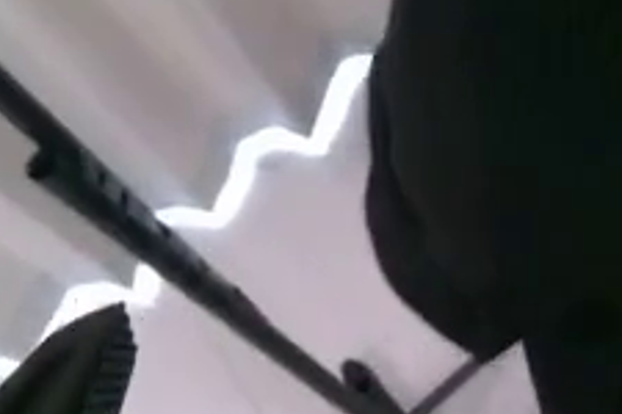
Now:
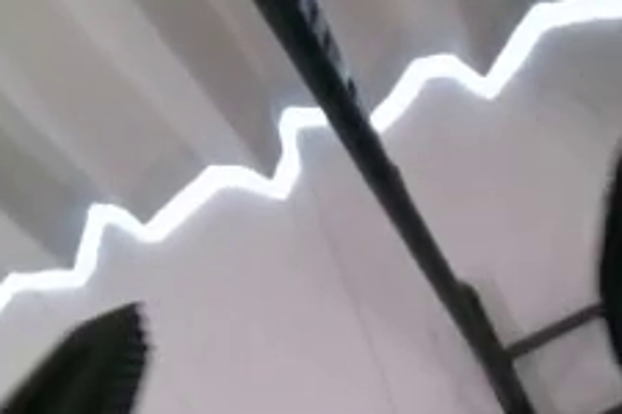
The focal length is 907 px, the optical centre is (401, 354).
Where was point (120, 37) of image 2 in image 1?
out of view
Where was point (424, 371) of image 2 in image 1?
out of view
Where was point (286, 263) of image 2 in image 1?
[178, 383]
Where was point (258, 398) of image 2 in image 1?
out of view
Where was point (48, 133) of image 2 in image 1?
out of view
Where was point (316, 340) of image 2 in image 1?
out of view
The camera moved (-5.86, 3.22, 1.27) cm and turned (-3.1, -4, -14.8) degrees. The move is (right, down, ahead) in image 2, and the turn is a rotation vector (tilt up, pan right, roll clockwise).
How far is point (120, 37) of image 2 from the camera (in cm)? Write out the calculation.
Same point in image 1: out of view, so can't triangulate
Depth by eye ≈ 117.1 cm
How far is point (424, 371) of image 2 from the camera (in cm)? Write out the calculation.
Same point in image 1: out of view, so can't triangulate
Depth by eye ≈ 124.8 cm
